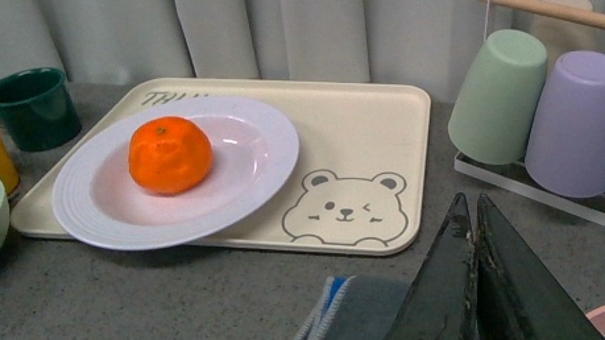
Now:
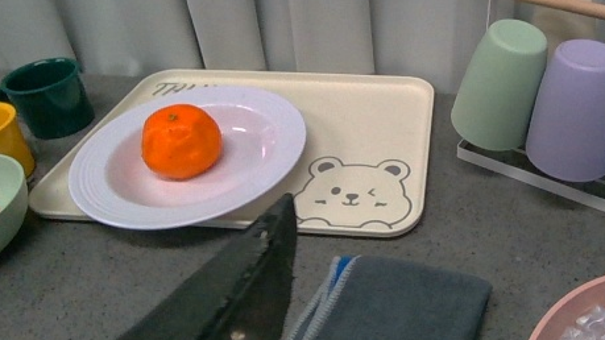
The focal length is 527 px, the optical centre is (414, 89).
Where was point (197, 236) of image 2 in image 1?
[185, 255]
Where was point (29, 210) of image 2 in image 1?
[11, 229]
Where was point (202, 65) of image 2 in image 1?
[193, 73]
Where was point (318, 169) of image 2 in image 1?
[311, 183]
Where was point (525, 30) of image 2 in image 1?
[524, 42]
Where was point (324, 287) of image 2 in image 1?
[317, 310]
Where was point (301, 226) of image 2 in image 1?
[293, 243]
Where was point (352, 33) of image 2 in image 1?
[346, 41]
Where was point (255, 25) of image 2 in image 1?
[246, 33]
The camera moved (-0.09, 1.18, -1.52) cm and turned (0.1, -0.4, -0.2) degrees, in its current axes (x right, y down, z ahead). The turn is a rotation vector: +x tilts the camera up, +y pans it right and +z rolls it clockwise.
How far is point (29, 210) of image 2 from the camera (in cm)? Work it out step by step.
Match in image 1: (11, 229)
Lens distortion: too large to triangulate
Estimated depth ≈ 50.6 cm
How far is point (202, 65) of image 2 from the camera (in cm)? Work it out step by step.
Match in image 1: (193, 73)
Lens distortion: small
With the camera's turn undone = (193, 73) rotated by (-0.1, 0.4, 0.2) degrees = (197, 73)
Shift in y = 73 - 65 = 8 px, too small to triangulate
Estimated depth ≈ 72.3 cm
